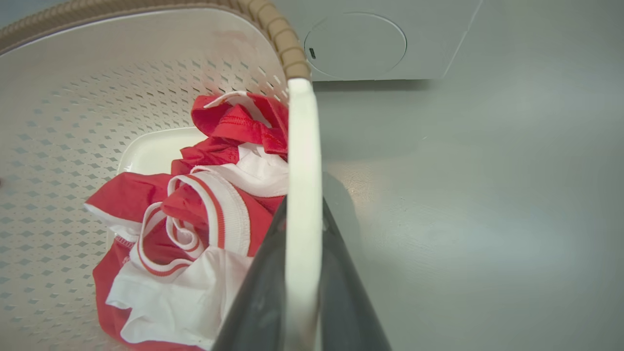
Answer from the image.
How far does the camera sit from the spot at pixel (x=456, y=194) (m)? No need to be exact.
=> 0.22 meters
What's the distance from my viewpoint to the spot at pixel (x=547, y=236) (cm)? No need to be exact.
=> 19 centimeters
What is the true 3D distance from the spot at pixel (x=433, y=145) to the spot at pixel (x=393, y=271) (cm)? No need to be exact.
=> 12 centimeters
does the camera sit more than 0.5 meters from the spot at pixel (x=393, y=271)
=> No
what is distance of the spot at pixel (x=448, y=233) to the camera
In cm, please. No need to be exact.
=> 21 centimeters
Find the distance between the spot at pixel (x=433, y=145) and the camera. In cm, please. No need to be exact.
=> 23 centimeters
